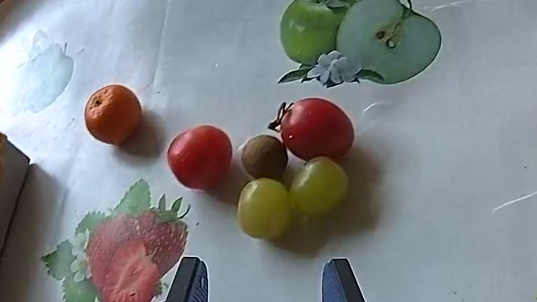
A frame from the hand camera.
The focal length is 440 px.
1. Tell me how wide the green grape located at (319,186) is.
25mm
2. At what distance from the camera does the brown round fruit located at (264,158) appear?
199mm
3. From where this photo was taken, how far away is the green grape located at (319,186)?
179mm
